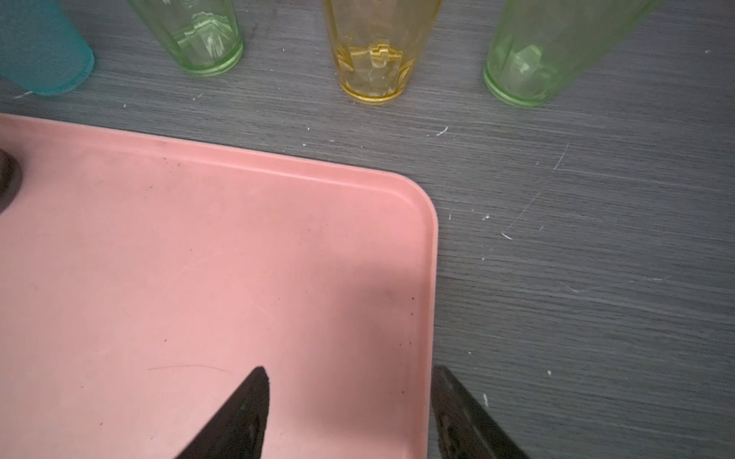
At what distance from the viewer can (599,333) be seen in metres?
0.156

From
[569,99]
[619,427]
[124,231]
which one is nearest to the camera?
[619,427]

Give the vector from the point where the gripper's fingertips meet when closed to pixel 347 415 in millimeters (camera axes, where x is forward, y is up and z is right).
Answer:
(47, -46, -2)

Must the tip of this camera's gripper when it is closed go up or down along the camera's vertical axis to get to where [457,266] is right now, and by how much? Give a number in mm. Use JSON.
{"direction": "up", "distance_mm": 28}

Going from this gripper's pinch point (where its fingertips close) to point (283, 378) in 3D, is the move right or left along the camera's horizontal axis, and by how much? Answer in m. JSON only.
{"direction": "left", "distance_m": 0.039}

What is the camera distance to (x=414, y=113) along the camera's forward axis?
8.12 inches

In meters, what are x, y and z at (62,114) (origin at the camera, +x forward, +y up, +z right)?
(0.206, 0.088, -0.234)

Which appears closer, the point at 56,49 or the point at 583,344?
the point at 583,344

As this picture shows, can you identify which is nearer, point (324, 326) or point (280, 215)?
point (324, 326)

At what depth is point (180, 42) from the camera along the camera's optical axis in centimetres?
19.4

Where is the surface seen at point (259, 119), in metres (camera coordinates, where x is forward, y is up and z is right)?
(0.204, 0.082, -0.075)

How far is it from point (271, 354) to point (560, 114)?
271 mm

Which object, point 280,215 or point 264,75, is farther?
point 264,75

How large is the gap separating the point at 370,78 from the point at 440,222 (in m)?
0.111

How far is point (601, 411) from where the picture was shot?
144 mm

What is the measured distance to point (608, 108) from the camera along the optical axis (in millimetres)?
208

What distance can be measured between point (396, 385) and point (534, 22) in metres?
0.223

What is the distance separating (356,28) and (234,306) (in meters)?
0.177

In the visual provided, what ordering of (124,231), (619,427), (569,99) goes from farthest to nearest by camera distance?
(569,99) → (124,231) → (619,427)

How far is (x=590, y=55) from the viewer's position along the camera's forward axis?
0.162 m

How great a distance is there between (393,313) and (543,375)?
3.63 inches

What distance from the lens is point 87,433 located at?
14.0 cm

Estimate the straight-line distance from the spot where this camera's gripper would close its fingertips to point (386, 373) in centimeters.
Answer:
6.4

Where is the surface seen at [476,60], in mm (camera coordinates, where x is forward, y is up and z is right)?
(223, 139, 107)

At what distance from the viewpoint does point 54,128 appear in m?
0.200

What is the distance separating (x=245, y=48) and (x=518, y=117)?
0.239 m

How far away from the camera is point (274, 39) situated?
23.0 cm
